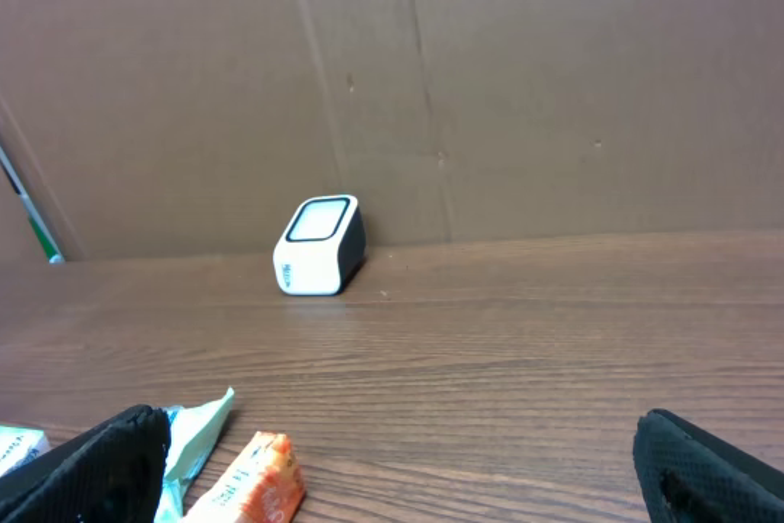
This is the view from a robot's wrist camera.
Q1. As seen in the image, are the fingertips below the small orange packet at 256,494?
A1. No.

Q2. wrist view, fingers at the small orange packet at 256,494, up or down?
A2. Down.

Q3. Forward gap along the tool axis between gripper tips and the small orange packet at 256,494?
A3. 11.4 cm.

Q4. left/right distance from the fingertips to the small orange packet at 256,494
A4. 8.9 cm to the left.

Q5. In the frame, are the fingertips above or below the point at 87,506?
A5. Above.

